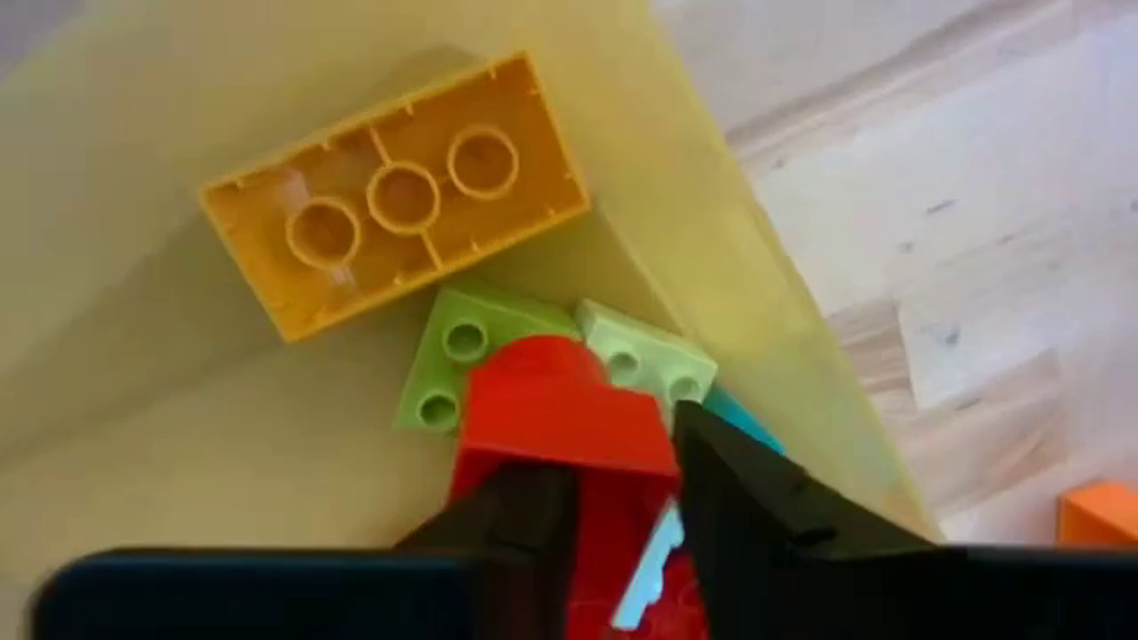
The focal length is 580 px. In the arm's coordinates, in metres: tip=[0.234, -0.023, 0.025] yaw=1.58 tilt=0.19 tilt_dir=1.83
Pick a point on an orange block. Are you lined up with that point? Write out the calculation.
Orange block: pixel (1099, 505)
Spot straight below the gripper: (601, 381)
Gap right in the picture: about 0.170 m
Gap up in the picture: about -0.062 m
Picture right, in the arm's axes = (cos(yaw), sin(yaw)) = (cos(1.58), sin(1.58)) = (-0.009, 1.000)
Picture up, in the arm's axes = (-sin(yaw), cos(yaw)) = (-1.000, -0.009)
Move = gap right * picture right + gap up * picture up = 0.170 * (-0.009, 1.000) + (-0.062) * (-1.000, -0.009) = (0.060, 0.171) m
Goal = tip + move = (0.234, -0.023) + (0.060, 0.171) = (0.294, 0.148) m
Distance to move = sqrt(0.060^2 + 0.171^2) = 0.181 m
Lined up (within 0.02 m)? 0.181 >= 0.02, so no
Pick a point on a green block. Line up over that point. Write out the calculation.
Green block: pixel (658, 365)
Spot straight below the gripper: (601, 381)
Gap right in the picture: about 0.013 m
Gap up in the picture: about 0.003 m
Picture right, in the arm's axes = (cos(yaw), sin(yaw)) = (cos(1.58), sin(1.58)) = (-0.009, 1.000)
Picture up, in the arm's axes = (-sin(yaw), cos(yaw)) = (-1.000, -0.009)
Move = gap right * picture right + gap up * picture up = 0.013 * (-0.009, 1.000) + 0.003 * (-1.000, -0.009) = (-0.003, 0.013) m
Goal = tip + move = (0.234, -0.023) + (-0.003, 0.013) = (0.231, -0.010) m
Distance to move = sqrt((-0.003)^2 + 0.013^2) = 0.013 m
Lined up already (within 0.02 m)? 0.013 < 0.02, so yes
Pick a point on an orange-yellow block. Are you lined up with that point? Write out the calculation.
Orange-yellow block: pixel (436, 178)
Spot straight below the gripper: (601, 381)
Gap right in the picture: about -0.034 m
Gap up in the picture: about 0.045 m
Picture right, in the arm's axes = (cos(yaw), sin(yaw)) = (cos(1.58), sin(1.58)) = (-0.009, 1.000)
Picture up, in the arm's axes = (-sin(yaw), cos(yaw)) = (-1.000, -0.009)
Move = gap right * picture right + gap up * picture up = -0.034 * (-0.009, 1.000) + 0.045 * (-1.000, -0.009) = (-0.045, -0.034) m
Goal = tip + move = (0.234, -0.023) + (-0.045, -0.034) = (0.189, -0.057) m
Distance to move = sqrt((-0.045)^2 + (-0.034)^2) = 0.056 m
Lined up (within 0.02 m)? 0.056 >= 0.02, so no
